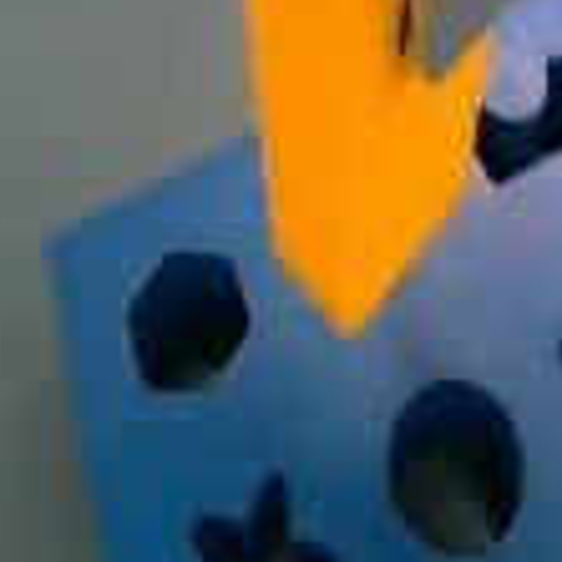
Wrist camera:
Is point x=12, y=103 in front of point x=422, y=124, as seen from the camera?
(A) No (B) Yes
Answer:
(A) No
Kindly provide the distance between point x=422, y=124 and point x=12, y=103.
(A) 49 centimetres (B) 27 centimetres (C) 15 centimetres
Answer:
(B) 27 centimetres
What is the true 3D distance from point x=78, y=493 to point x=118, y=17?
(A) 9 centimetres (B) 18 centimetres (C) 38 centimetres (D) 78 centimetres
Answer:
(B) 18 centimetres
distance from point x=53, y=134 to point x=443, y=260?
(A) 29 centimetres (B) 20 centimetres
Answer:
(B) 20 centimetres
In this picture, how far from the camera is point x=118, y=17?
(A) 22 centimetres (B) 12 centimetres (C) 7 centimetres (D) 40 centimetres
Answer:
(D) 40 centimetres
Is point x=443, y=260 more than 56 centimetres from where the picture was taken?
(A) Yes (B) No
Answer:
(B) No
